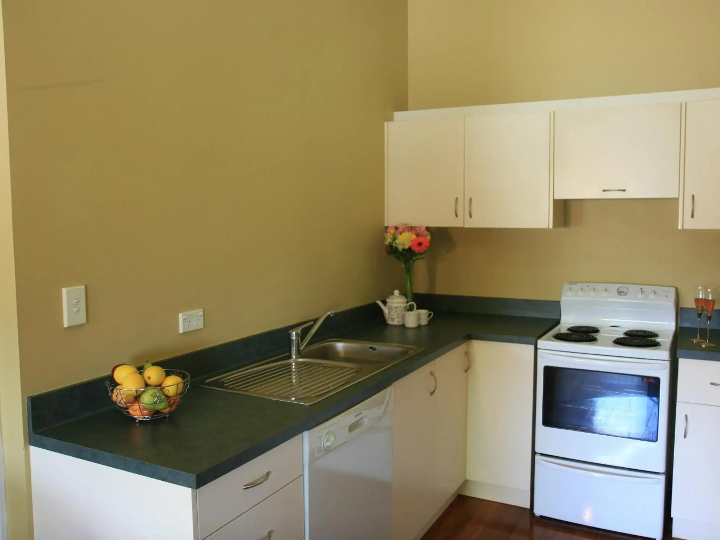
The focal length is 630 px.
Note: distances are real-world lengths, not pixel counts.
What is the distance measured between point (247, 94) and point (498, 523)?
2.27 meters

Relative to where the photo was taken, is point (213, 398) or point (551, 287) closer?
point (213, 398)

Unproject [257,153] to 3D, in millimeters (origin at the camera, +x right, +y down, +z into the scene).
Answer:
(-405, -461, 2518)

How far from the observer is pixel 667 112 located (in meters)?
2.88

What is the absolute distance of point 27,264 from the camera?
5.53ft

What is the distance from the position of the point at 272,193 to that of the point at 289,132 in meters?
0.29

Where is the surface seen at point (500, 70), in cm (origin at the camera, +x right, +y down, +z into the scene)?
(79, -113, 358)

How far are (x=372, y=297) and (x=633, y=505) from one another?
1.62m

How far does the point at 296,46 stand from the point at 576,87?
158 centimetres

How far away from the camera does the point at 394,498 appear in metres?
2.47

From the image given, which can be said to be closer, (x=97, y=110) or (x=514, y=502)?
(x=97, y=110)

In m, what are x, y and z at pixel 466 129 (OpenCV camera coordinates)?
(0.56, -0.74, 3.32)

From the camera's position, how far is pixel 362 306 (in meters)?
3.38

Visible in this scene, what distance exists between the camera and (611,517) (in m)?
2.89

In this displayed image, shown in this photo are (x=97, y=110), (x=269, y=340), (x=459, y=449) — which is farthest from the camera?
(x=459, y=449)

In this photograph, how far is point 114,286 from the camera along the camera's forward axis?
1.94 metres

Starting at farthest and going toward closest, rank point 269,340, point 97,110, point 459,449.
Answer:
1. point 459,449
2. point 269,340
3. point 97,110

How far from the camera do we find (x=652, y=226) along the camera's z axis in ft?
10.7

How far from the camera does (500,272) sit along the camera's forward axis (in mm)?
3661

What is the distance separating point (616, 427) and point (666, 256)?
98 cm

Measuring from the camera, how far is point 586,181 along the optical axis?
10.1 ft

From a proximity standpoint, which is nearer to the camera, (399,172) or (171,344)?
(171,344)

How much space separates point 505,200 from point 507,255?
0.48 metres
